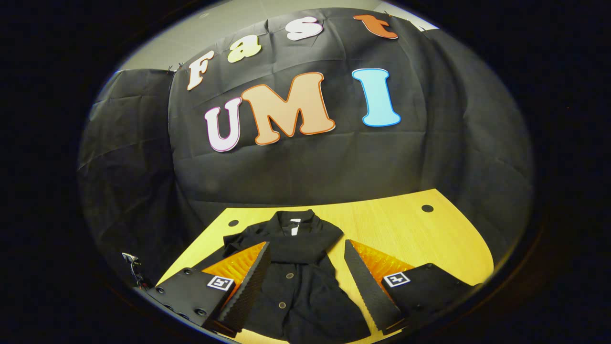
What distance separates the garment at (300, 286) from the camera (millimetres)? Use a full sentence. The garment at (300, 286) is at a depth of 306 mm.
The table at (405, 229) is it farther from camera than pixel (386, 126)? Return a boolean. false
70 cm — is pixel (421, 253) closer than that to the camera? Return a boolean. true
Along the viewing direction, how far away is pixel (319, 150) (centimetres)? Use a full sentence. The distance between the lens and pixel (319, 150) is 64.3 cm.
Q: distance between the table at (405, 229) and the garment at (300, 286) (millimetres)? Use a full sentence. Between the table at (405, 229) and the garment at (300, 286), the distance is 381 mm.
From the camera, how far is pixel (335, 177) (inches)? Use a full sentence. Pixel (335, 177) has a depth from the camera of 26.6 in.
